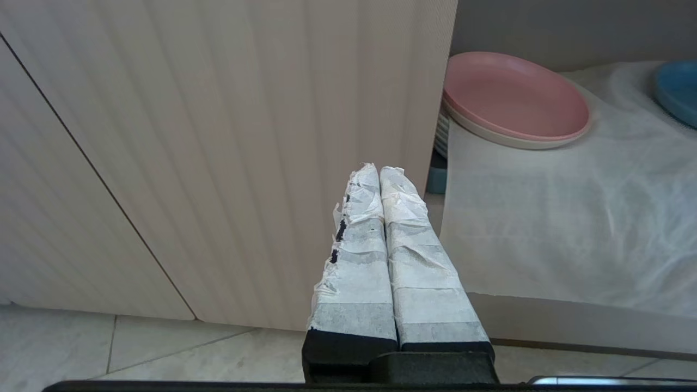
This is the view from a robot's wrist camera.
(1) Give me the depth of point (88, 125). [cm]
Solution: Approximately 39.0 cm.
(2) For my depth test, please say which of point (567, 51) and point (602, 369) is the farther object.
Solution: It would be point (602, 369).
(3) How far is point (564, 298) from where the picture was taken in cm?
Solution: Close to 54.5 cm.
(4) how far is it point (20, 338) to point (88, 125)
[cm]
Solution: Somewhere around 73.7 cm.
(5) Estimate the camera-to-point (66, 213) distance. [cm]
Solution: Somewhere near 51.6 cm.
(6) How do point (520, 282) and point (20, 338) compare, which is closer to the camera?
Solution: I'd say point (520, 282).
